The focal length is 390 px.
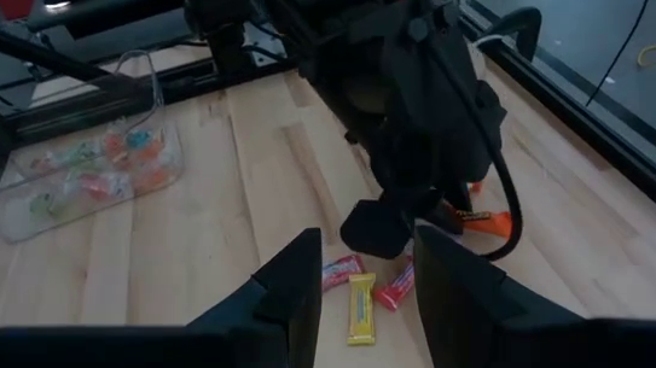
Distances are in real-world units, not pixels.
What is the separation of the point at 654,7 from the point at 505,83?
7.486 feet

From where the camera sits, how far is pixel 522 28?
575 mm

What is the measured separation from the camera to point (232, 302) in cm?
6.6

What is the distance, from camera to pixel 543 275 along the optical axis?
35.4 centimetres

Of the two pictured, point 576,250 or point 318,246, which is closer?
point 318,246

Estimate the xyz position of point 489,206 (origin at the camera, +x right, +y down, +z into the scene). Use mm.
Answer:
(167, 24, 409)

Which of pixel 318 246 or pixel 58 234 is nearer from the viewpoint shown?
pixel 318 246

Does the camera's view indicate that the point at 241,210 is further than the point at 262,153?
No

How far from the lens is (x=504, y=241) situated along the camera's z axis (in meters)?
0.380

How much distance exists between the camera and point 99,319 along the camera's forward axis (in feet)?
1.247

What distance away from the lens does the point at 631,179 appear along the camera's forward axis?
40.6cm

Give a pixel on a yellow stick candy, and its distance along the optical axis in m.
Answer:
[361,307], 0.349 m

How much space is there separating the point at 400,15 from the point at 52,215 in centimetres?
47.1

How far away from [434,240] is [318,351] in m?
0.275

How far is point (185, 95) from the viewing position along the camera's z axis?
60.3 centimetres

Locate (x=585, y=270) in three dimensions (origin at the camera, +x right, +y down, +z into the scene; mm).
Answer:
(228, 77, 352)

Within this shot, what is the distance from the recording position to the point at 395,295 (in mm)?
351

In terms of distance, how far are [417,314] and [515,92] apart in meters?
0.337
